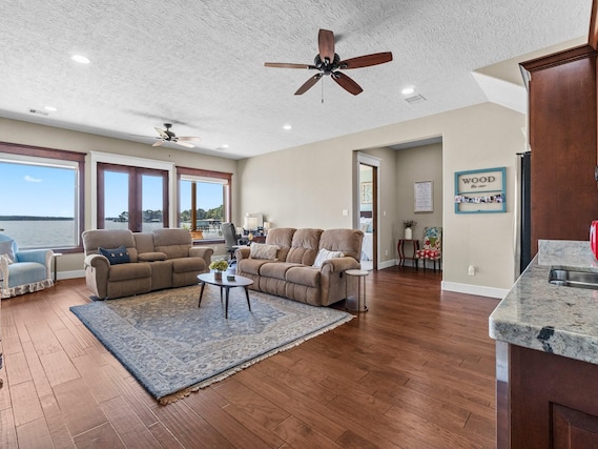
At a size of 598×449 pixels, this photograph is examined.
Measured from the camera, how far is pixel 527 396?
0.66 metres

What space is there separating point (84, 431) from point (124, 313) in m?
2.15

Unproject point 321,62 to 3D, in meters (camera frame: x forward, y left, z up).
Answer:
(2.78, -0.21, 1.52)

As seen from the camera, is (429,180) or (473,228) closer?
(473,228)

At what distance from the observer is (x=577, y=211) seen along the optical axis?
1.78 metres

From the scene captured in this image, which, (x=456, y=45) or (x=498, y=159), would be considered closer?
(x=456, y=45)

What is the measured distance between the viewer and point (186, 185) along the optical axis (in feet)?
25.1

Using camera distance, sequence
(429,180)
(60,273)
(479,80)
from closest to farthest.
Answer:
(479,80) < (60,273) < (429,180)

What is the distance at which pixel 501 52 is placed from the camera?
3014mm

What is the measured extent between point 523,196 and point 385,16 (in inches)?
86.3

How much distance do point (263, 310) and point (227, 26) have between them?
118 inches

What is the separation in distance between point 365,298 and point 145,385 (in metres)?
2.71

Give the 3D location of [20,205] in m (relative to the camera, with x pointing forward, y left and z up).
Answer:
(5.46, 5.04, 0.34)

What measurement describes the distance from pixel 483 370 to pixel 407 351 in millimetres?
573

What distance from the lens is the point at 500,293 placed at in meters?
4.19

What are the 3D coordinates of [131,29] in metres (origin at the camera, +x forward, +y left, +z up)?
(2.73, 1.52, 1.77)

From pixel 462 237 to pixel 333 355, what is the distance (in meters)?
3.19

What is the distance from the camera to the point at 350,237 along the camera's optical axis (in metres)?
4.18

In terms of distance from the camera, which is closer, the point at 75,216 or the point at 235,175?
the point at 75,216

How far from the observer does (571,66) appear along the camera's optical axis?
5.93ft

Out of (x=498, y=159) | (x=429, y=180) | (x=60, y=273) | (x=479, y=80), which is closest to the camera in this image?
(x=479, y=80)

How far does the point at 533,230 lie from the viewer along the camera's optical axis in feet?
6.33

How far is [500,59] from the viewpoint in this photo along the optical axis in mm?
3163
